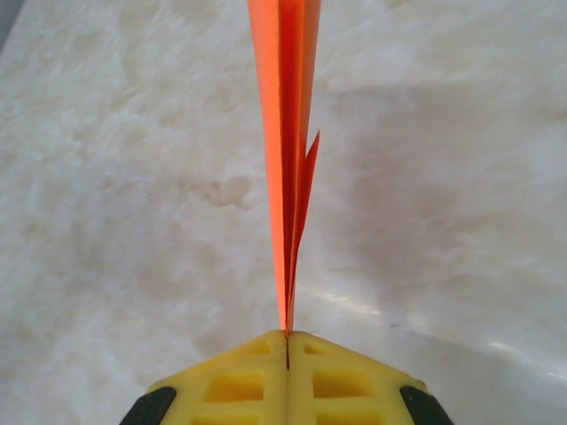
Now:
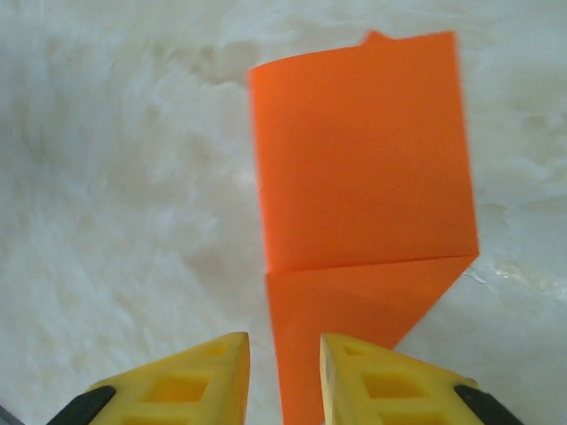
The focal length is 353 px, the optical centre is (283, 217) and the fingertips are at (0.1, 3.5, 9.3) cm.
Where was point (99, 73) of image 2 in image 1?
[138, 202]
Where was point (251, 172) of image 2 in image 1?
[244, 270]
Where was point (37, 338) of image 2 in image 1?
[67, 421]
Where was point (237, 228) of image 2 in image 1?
[234, 313]
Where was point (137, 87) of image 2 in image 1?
[164, 210]
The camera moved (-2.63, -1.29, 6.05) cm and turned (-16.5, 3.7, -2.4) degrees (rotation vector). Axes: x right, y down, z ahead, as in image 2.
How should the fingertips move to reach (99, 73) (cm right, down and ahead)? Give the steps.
Match in image 1: (138, 202)
Lens distortion: small, but there's too little parallax to triangulate reliably
Estimated depth ≈ 23.3 cm
Right of the camera ≈ -12.3 cm
Down from the camera ≈ -9.6 cm
From the fingertips = (right, down, depth) - fingertips = (-12.3, -9.6, 23.3) - (0.1, 3.5, 9.3) = (-12.4, -13.1, 14.0) cm
Between the fingers? no
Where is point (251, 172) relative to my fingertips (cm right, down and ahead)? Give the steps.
Match in image 1: (244, 270)
Lens distortion: small
With the camera's turn undone = (244, 270) rotated by (16.5, -3.7, 2.4) degrees = (221, 165)
Shift in x = 221 - 251 = -30 px
Pixels from centre = 221 - 283 = -62 px
Depth = (focal length · move right - pixels from centre · move ahead) / shift = (353 · (-2.63) - (-62) · 6.05) / (-30) = (-928.39 - (-375.1)) / (-30) = -553.29 / (-30) = 18.4 cm
Right of the camera = (x - centre x) · depth / focal length = (251 - 283) · 18.4 / 353 = -1.7 cm
Down from the camera = (y - centre y) · depth / focal length = (172 - 217) · 18.4 / 353 = -2.3 cm
From the fingertips = (right, down, depth) - fingertips = (-1.7, -2.3, 18.4) - (0.1, 3.5, 9.3) = (-1.8, -5.8, 9.1) cm
Between the fingers? no
